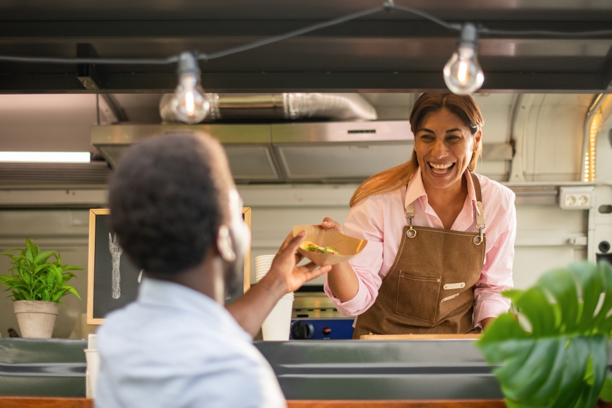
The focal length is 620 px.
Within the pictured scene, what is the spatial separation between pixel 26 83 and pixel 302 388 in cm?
127

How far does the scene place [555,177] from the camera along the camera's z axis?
4395 millimetres

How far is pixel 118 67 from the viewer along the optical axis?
6.31 feet

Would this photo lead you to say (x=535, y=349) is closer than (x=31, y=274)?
Yes

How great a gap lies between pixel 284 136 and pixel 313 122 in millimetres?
289

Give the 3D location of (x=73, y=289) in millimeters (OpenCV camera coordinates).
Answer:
(-831, 303, 2229)

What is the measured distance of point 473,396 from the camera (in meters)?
1.54

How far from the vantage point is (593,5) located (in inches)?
64.1

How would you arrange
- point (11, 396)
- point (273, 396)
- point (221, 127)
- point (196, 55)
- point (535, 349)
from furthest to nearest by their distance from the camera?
point (221, 127)
point (11, 396)
point (196, 55)
point (535, 349)
point (273, 396)

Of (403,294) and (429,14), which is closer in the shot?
(429,14)

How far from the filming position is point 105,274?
89.7 inches

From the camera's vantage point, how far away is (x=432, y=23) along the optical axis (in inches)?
68.1

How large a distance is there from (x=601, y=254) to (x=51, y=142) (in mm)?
3896

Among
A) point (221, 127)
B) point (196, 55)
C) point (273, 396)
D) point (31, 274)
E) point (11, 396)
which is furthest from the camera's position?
point (221, 127)

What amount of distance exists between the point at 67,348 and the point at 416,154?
1.31m

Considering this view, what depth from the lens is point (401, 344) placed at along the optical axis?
159 cm

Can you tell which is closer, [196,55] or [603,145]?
[196,55]

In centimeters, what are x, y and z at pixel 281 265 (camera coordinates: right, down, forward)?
(-6, 14, 139)

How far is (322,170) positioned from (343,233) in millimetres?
2289

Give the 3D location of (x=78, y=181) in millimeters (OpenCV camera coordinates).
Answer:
(-1586, -158, 4348)

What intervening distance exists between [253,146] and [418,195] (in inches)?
72.7

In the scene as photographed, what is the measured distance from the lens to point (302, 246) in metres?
1.61

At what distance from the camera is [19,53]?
71.2 inches
